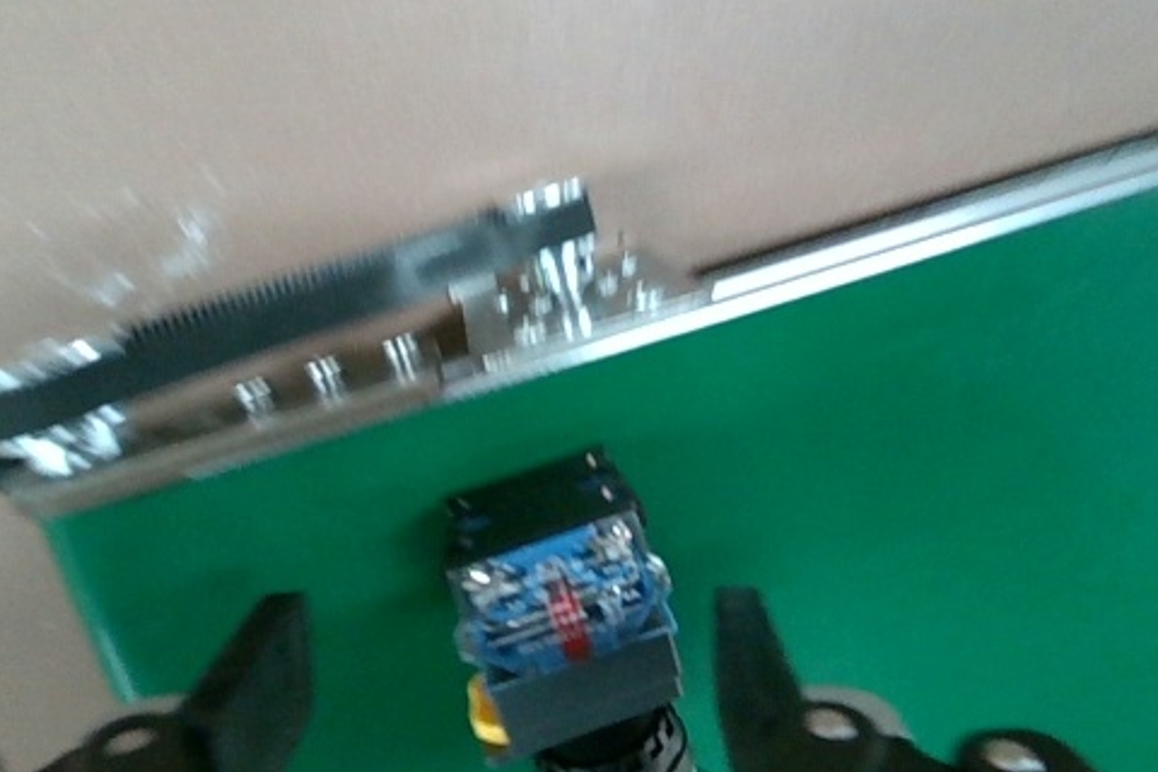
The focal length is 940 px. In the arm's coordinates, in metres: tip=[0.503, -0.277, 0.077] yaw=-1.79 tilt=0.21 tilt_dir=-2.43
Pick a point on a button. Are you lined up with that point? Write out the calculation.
Button: pixel (568, 616)
Spot straight below the gripper: (513, 629)
Gap right in the picture ~ 0.010 m
Gap up in the picture ~ 0.003 m
Picture right, in the arm's axes = (cos(yaw), sin(yaw)) = (cos(-1.79), sin(-1.79)) = (-0.217, -0.976)
Picture up, in the arm's axes = (-sin(yaw), cos(yaw)) = (0.976, -0.217)
Move = gap right * picture right + gap up * picture up = 0.010 * (-0.217, -0.976) + 0.003 * (0.976, -0.217) = (0.001, -0.010) m
Target = tip + move = (0.503, -0.277) + (0.001, -0.010) = (0.504, -0.287) m
Distance to move = sqrt(0.001**2 + (-0.010)**2) = 0.010 m
Lined up (within 0.02 m)? 0.010 < 0.02, so yes
